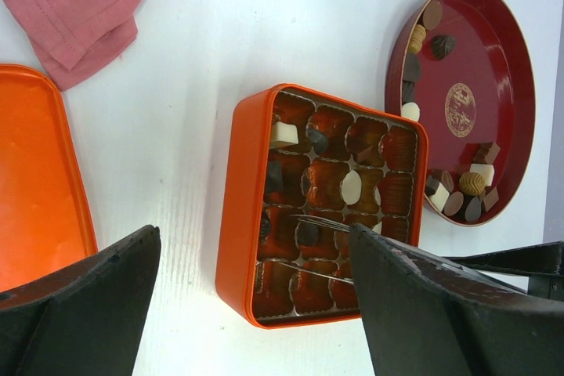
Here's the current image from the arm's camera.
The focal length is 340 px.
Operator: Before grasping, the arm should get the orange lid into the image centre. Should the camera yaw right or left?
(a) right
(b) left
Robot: (b) left
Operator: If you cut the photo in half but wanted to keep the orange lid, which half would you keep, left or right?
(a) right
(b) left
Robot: (b) left
